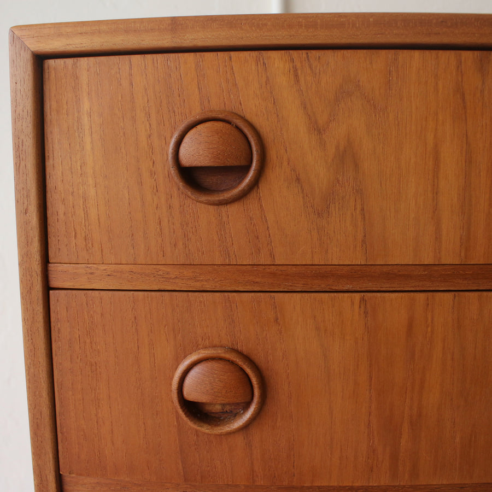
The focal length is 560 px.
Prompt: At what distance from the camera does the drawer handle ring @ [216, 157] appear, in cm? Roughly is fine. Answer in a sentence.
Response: Along the camera's viewing axis, the drawer handle ring @ [216, 157] is 36 cm out.

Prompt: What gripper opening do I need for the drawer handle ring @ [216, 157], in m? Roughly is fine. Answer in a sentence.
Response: The estimated width of the drawer handle ring @ [216, 157] is 0.06 m.

